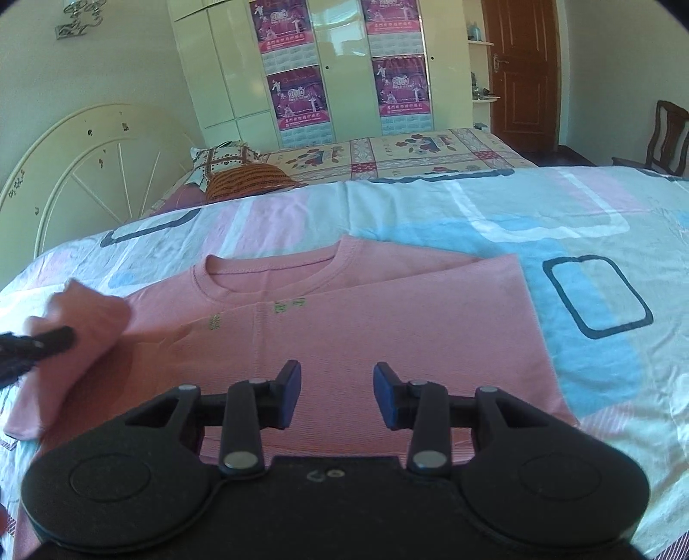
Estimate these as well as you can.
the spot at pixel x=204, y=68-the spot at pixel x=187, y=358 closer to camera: spot at pixel x=187, y=358
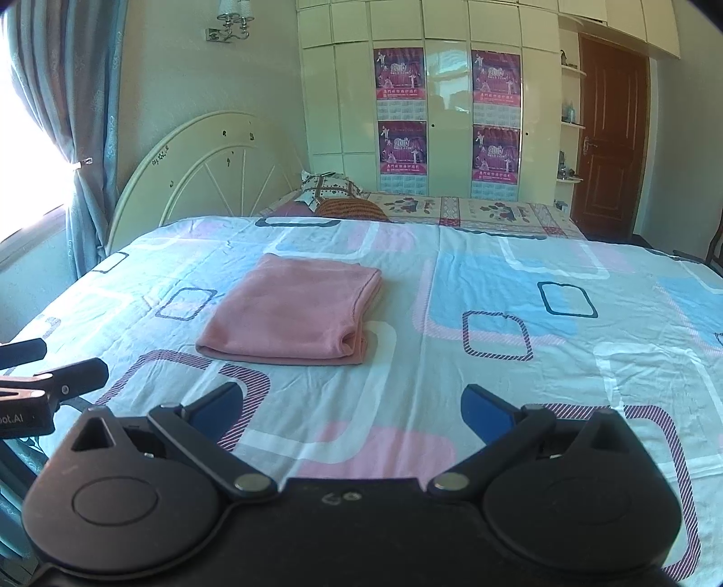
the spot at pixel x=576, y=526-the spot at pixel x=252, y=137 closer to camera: spot at pixel x=576, y=526
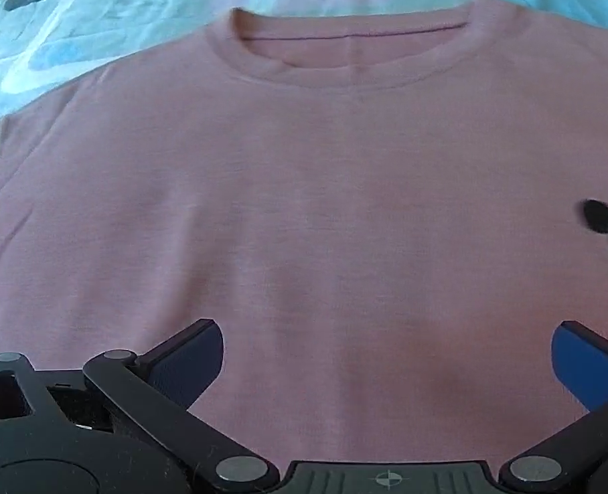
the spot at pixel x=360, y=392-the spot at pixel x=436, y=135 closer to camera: spot at pixel x=360, y=392
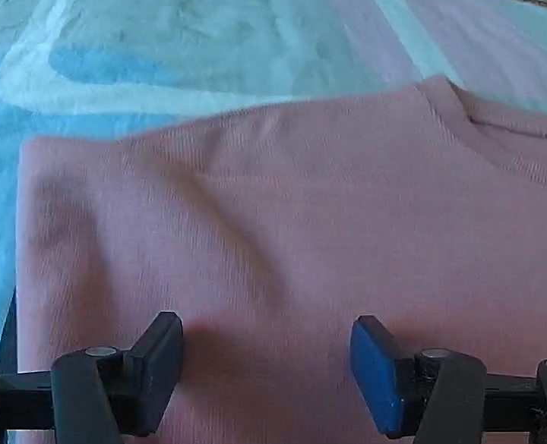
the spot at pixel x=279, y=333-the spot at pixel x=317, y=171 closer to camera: spot at pixel x=279, y=333
